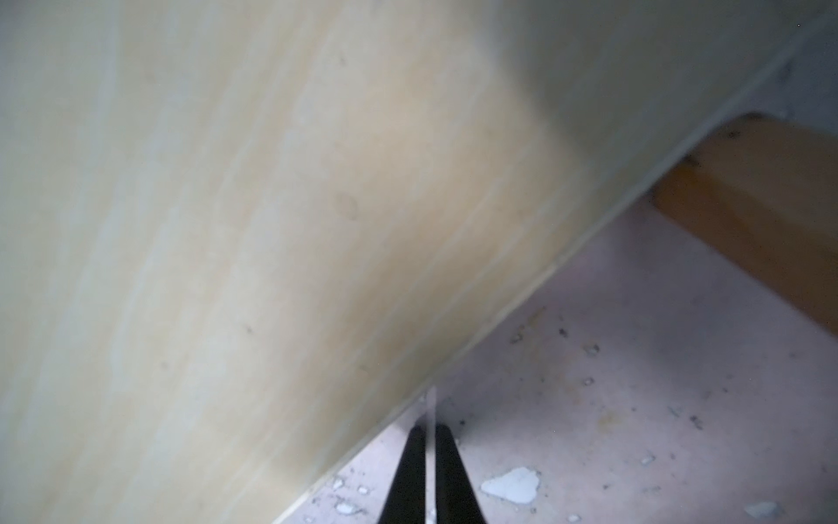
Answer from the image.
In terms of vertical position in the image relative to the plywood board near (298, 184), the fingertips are further down.
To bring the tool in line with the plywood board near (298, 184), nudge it left.
